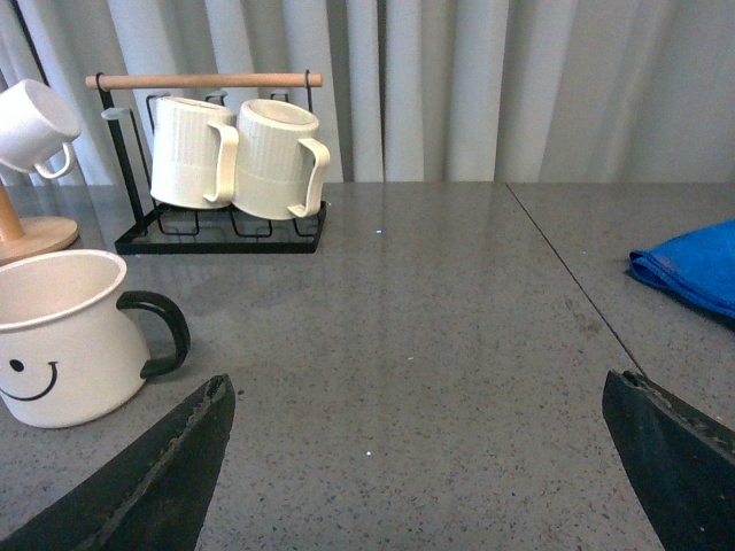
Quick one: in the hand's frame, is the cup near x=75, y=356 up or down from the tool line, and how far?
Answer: 102 mm down
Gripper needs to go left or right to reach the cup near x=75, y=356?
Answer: left
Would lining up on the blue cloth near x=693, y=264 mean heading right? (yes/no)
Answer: yes
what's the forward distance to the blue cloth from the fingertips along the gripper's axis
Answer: 303 mm
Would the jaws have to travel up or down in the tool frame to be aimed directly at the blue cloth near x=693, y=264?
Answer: down
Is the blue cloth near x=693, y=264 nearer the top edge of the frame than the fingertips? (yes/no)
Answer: yes
